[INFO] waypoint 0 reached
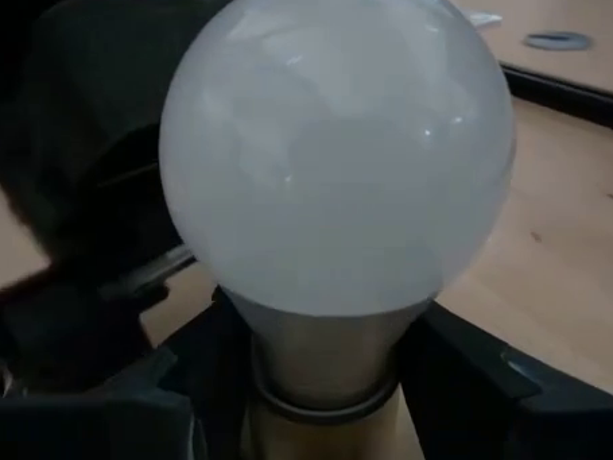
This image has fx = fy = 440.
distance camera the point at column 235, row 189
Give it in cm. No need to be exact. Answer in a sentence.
The camera is 6 cm from the point at column 235, row 189.
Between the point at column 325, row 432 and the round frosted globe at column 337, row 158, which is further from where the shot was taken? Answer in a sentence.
That's the point at column 325, row 432.
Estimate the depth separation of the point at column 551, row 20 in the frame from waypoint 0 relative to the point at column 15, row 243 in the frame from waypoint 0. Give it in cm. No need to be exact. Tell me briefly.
Roughly 32 cm farther from the camera.
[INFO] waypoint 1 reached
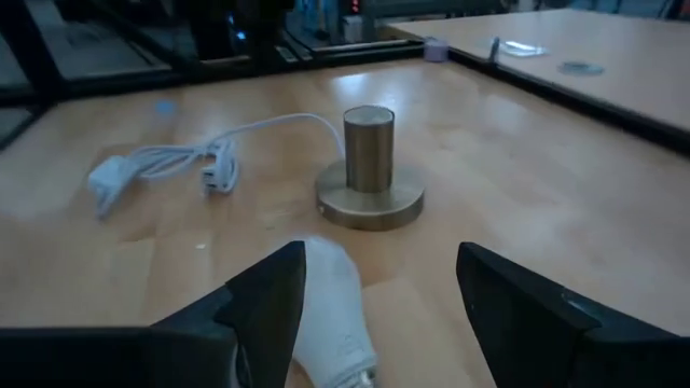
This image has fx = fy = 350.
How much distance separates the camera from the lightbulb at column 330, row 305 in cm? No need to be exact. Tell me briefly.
Estimated at 17 cm.
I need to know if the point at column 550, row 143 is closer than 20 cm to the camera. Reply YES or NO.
NO.
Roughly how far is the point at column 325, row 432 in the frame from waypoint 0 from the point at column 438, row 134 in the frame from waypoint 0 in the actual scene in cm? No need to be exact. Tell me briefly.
About 7 cm, straight-line.
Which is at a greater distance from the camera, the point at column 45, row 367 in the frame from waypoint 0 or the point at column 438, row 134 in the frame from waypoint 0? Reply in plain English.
The point at column 45, row 367 in the frame from waypoint 0, I'd say.
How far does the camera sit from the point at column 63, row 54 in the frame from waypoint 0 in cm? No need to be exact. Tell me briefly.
Somewhere near 10 cm.
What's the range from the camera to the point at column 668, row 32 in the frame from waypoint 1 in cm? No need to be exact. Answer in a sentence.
The depth is 85 cm.
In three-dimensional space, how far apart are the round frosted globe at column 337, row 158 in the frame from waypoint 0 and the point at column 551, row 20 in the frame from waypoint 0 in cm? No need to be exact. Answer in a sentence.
It comes to 69 cm.
